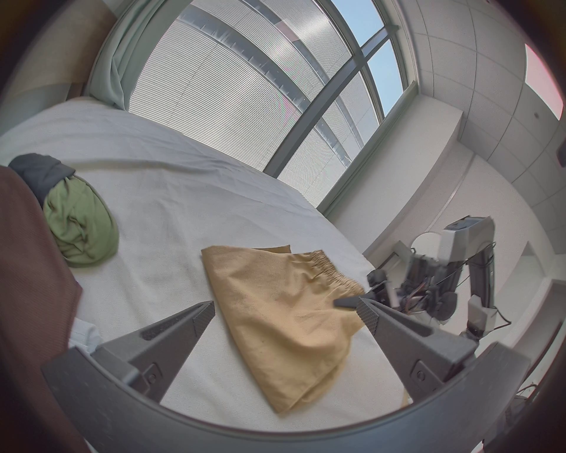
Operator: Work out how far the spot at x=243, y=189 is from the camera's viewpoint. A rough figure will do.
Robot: About 61 cm
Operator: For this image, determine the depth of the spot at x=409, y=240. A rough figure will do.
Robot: About 201 cm
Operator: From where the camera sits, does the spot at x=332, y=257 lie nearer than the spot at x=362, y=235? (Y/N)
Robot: Y
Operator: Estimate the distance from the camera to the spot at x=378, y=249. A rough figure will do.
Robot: About 219 cm
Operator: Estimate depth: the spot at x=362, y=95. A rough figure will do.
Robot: About 133 cm
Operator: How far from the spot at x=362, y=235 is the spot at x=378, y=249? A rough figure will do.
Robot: About 61 cm
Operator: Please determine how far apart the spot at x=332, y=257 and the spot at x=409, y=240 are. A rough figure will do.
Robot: About 232 cm
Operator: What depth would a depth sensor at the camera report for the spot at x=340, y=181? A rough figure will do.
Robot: About 197 cm
